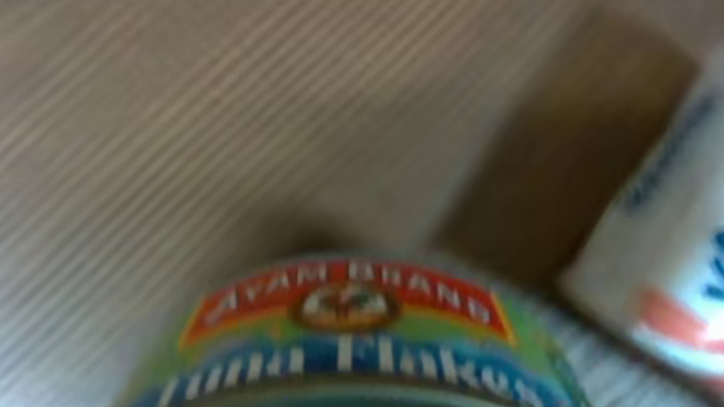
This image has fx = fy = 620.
1. What distance is the point at (112, 144) from the camera at?
10.5 cm
2. What distance is the point at (421, 84) from the camera at?
11.1 cm
3. What distance is the point at (596, 248) from the camera at?
11.0 cm
4. What distance is the point at (171, 195) from the camera at?
10.7 cm
